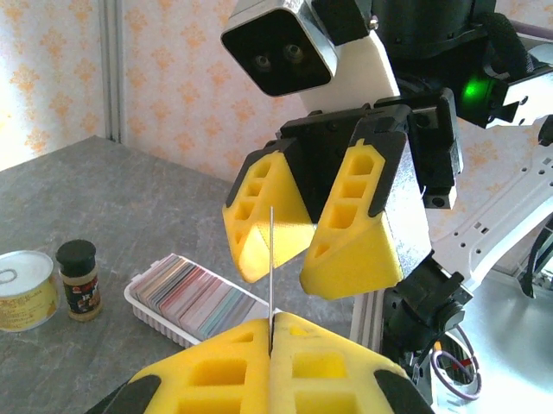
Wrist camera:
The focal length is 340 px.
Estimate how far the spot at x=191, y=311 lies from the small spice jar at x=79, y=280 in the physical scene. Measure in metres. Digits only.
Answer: 0.133
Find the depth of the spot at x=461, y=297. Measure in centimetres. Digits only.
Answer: 41.4
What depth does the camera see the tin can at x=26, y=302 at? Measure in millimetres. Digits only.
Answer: 383
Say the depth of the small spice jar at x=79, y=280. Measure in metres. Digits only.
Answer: 0.390
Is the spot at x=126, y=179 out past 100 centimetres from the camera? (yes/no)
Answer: No
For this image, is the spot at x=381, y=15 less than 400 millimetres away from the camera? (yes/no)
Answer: Yes
